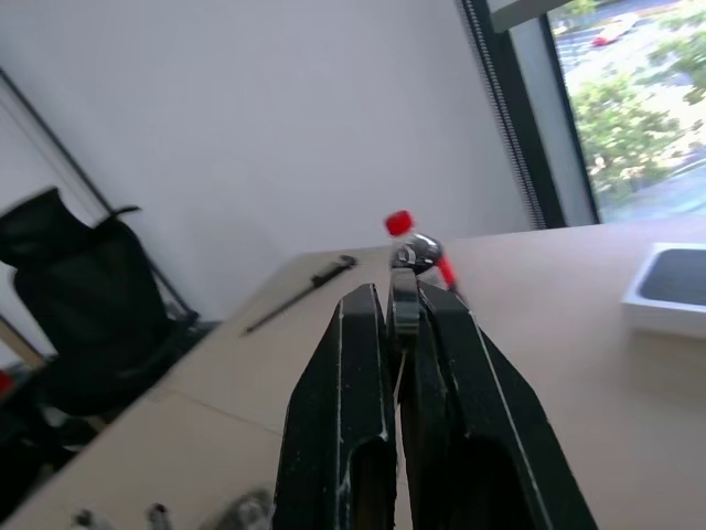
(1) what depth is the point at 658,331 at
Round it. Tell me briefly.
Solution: Looking through the camera, the point at 658,331 is about 15 inches away.
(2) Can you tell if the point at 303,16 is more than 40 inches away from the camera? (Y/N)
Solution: N
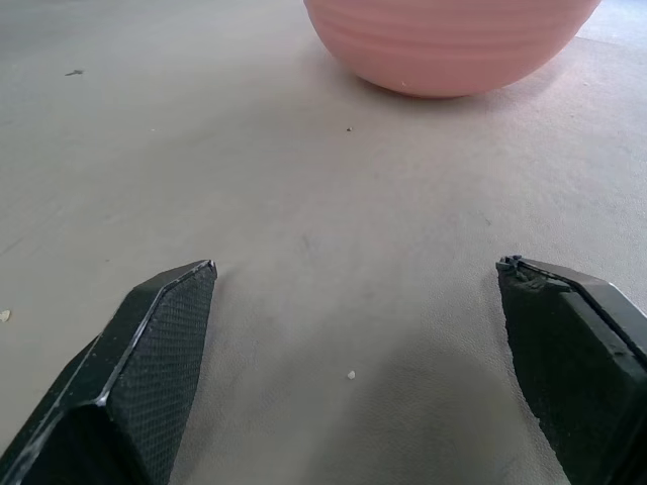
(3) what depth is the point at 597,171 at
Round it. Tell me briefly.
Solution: Looking through the camera, the point at 597,171 is about 6 inches away.
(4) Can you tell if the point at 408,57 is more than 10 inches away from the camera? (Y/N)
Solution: N
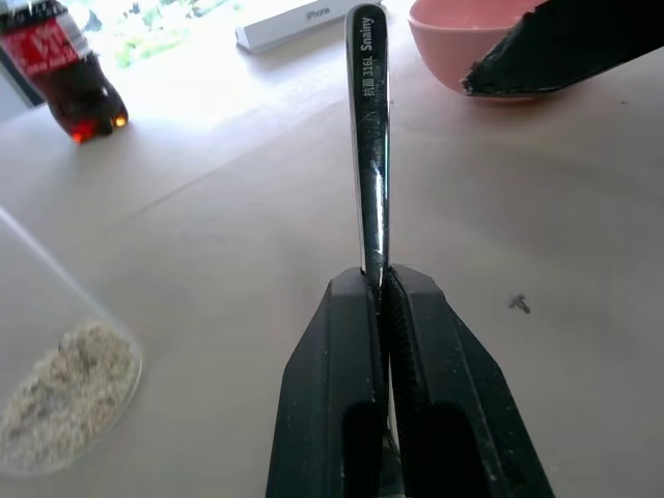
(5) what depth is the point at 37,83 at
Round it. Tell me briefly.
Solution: Looking through the camera, the point at 37,83 is about 13 inches away.
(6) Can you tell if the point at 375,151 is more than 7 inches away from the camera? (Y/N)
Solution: N
